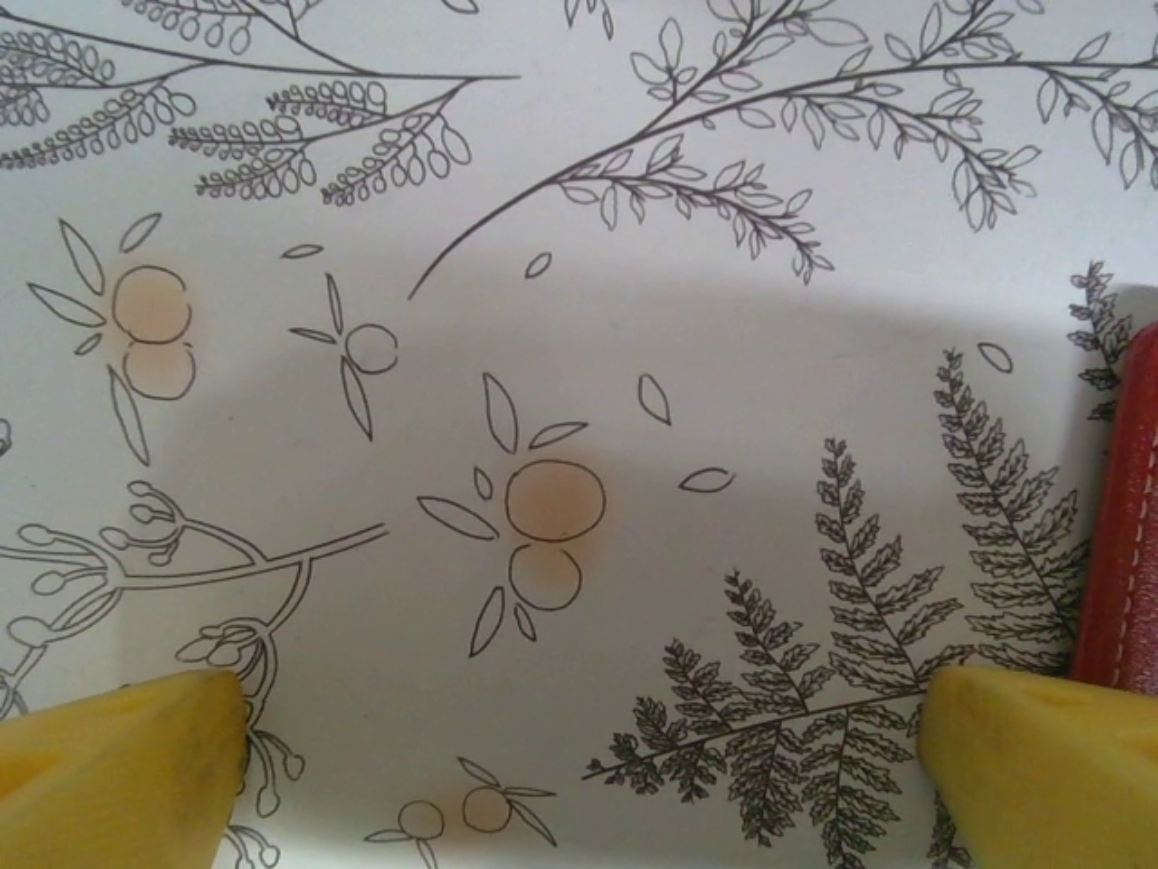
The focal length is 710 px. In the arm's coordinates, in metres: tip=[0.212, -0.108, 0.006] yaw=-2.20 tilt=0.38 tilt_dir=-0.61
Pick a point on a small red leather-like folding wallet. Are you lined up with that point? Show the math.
Small red leather-like folding wallet: at (1115, 656)
Spot straight below the gripper: (598, 693)
Gap right in the picture ≈ 0.063 m
Gap up in the picture ≈ 0.007 m
Picture right, in the arm's axes = (cos(yaw), sin(yaw)) = (cos(-2.20), sin(-2.20)) = (-0.589, -0.808)
Picture up, in the arm's axes = (-sin(yaw), cos(yaw)) = (0.808, -0.589)
Move = gap right · picture right + gap up · picture up = 0.063 · (-0.589, -0.808) + 0.007 · (0.808, -0.589) = (-0.031, -0.055) m
Goal = tip + move = (0.212, -0.108) + (-0.031, -0.055) = (0.181, -0.163) m
Length of the move = √((-0.031)² + (-0.055)²) = 0.063 m
Lined up (within 0.02 m)? 0.063 ≥ 0.02, so no
